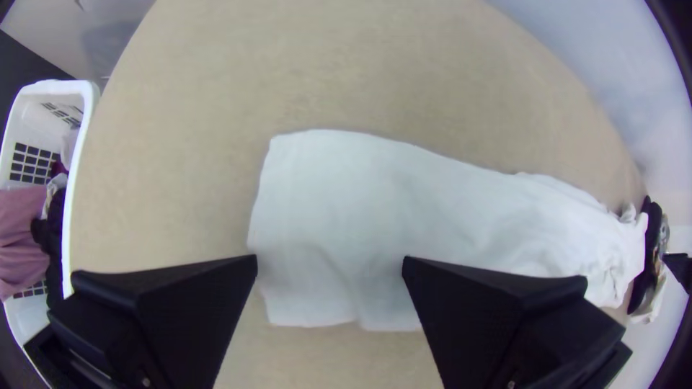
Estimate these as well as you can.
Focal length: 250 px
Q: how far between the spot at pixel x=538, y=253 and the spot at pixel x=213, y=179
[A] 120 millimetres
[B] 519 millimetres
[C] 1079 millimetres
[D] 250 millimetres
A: [D] 250 millimetres
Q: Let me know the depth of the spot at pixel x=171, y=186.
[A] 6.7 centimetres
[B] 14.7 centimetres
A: [B] 14.7 centimetres
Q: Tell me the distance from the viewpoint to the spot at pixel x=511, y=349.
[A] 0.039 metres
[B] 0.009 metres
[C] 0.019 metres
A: [A] 0.039 metres
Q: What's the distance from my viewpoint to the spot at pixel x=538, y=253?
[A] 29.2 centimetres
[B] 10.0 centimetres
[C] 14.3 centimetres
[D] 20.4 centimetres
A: [C] 14.3 centimetres
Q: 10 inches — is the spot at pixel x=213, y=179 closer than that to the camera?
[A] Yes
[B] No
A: [A] Yes
